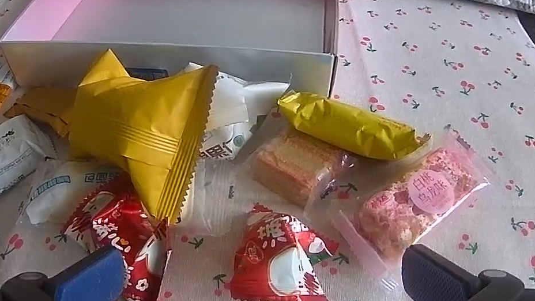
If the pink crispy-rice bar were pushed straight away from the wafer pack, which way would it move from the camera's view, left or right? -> right
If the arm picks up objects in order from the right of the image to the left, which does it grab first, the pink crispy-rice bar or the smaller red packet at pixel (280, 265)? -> the pink crispy-rice bar
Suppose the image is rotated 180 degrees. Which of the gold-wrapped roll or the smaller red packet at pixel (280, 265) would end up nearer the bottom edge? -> the gold-wrapped roll
